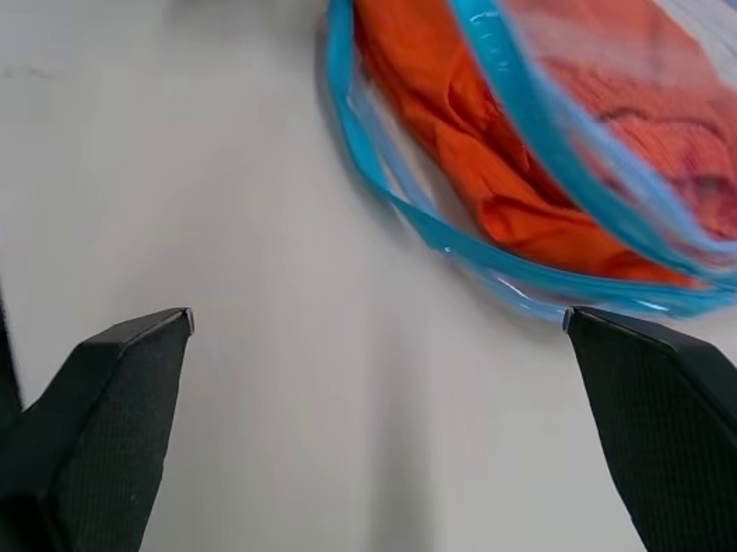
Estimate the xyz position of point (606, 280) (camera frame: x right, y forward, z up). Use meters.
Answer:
(0.087, 0.207, -0.002)

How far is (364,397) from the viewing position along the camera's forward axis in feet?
0.57

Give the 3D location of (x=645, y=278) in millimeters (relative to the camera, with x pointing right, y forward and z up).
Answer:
(102, 209, -1)

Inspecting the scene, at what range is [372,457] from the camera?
16.3 cm

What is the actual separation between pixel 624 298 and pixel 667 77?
5.19 inches

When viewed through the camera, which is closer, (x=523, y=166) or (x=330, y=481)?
(x=330, y=481)

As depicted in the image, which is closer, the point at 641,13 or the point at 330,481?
the point at 330,481

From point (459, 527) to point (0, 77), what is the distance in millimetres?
273

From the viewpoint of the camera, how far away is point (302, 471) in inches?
6.18

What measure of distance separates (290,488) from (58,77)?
0.728 ft

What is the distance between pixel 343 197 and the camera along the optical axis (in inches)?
9.04

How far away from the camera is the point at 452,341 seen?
19.1 centimetres

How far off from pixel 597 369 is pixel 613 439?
11 mm

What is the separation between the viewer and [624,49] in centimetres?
27.9

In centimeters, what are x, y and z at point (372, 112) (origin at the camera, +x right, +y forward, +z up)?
(0.2, 25.5, 7.5)

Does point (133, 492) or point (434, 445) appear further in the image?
point (434, 445)

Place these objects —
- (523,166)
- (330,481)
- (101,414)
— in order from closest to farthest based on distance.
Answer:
(101,414) < (330,481) < (523,166)

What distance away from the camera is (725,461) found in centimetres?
6.3

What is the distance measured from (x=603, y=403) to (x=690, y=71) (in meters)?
0.25

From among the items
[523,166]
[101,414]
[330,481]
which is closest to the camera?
[101,414]

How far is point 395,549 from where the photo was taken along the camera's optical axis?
0.486ft

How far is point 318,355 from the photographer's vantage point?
0.596ft
